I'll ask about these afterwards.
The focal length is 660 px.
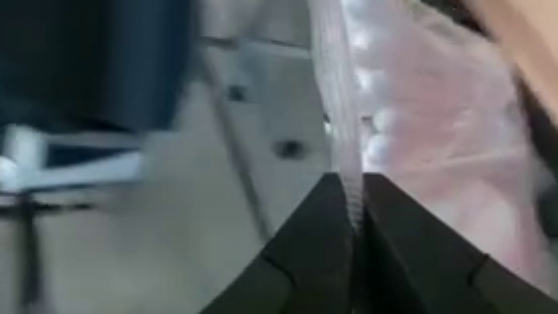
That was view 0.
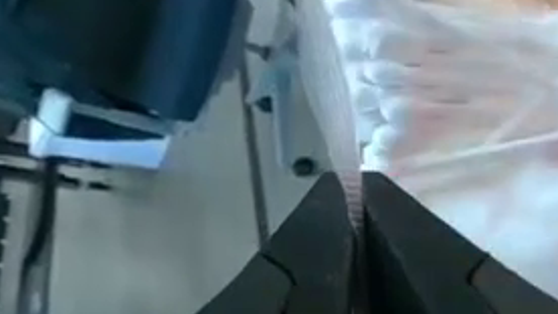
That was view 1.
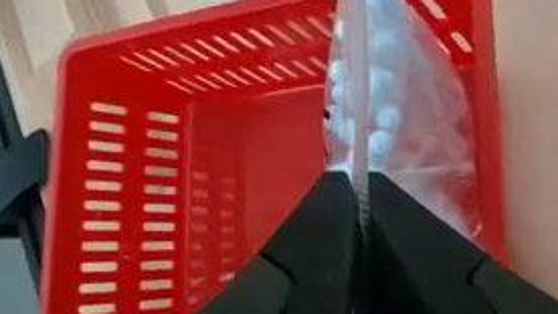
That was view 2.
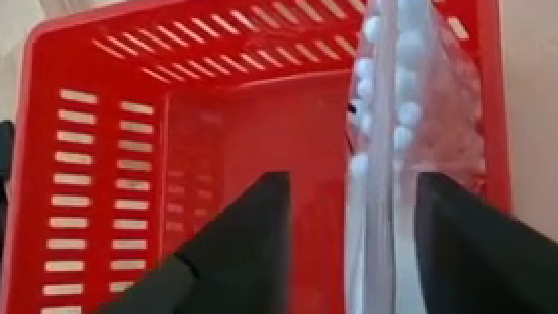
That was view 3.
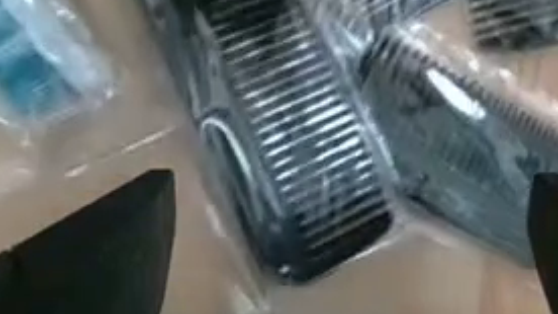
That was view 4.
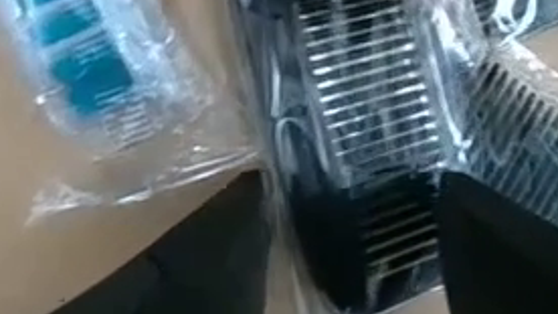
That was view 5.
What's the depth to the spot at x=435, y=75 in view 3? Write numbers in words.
twelve centimetres
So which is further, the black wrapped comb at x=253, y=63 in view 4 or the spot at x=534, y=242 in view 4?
the black wrapped comb at x=253, y=63 in view 4
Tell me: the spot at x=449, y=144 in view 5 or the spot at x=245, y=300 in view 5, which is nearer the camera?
the spot at x=245, y=300 in view 5
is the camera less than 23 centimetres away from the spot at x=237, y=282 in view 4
yes
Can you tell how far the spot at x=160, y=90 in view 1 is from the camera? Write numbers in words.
one hundred seventy-eight centimetres
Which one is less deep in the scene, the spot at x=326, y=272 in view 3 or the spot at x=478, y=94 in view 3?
the spot at x=478, y=94 in view 3
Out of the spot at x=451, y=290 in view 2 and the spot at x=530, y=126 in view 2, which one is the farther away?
the spot at x=530, y=126 in view 2
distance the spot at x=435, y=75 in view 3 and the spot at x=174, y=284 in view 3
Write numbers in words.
seven centimetres
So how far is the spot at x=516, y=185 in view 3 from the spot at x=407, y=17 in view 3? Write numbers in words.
nine centimetres
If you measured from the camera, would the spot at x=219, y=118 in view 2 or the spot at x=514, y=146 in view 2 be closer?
the spot at x=514, y=146 in view 2
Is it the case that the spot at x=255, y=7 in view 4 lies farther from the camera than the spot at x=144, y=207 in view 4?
yes
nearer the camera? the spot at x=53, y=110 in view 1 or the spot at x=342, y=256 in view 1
the spot at x=342, y=256 in view 1
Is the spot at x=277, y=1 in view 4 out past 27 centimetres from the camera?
no
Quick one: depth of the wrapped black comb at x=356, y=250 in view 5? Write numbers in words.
ten centimetres
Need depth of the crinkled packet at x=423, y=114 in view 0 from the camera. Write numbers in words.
thirteen centimetres
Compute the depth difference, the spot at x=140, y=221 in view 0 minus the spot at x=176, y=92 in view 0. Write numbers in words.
one hundred forty-eight centimetres
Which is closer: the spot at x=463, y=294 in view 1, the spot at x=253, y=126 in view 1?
the spot at x=463, y=294 in view 1
